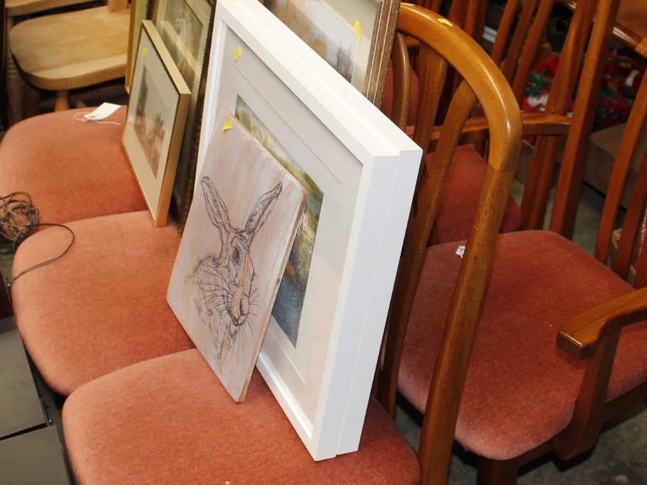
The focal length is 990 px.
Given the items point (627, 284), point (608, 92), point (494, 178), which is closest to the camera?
point (494, 178)

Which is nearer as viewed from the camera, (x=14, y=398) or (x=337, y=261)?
(x=337, y=261)

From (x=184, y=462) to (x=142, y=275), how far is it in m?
0.44

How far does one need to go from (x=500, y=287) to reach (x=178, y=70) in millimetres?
674

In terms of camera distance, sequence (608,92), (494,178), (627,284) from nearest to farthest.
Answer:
(494,178) → (627,284) → (608,92)

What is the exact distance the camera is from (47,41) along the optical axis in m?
2.59

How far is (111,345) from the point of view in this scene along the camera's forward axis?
1.54 m

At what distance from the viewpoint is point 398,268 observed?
1.27 metres

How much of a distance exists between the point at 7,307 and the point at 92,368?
0.38m

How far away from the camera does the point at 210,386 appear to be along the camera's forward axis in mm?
1418

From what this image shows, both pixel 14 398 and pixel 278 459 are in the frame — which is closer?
pixel 278 459

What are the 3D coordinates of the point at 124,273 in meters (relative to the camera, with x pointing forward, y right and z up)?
(1.67, -0.33, -0.05)

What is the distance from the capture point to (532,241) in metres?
1.68

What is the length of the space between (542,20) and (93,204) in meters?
0.90

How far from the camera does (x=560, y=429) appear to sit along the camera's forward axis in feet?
4.61

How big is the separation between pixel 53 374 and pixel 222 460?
0.35 meters

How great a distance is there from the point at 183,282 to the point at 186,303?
33 mm

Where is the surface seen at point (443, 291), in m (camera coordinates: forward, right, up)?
(1.59, 0.19, -0.08)

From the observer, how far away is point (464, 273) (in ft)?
3.85

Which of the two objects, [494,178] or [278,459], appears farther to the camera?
[278,459]

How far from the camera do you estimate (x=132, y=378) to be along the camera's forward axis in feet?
4.72

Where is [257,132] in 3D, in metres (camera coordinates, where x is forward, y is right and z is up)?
(1.36, -0.09, 0.15)

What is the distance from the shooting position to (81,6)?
10.1ft
